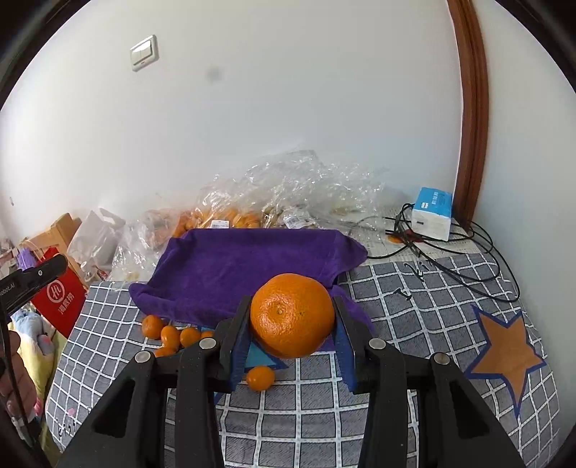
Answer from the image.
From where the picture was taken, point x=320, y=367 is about 23.9 cm away.
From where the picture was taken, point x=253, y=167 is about 49.2 cm away.
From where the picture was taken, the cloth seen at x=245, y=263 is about 40.7 cm away.
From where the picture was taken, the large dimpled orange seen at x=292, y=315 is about 9.1 cm away.
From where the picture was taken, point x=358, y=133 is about 44.7 cm away.
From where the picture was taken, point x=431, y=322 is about 25.2 cm away.
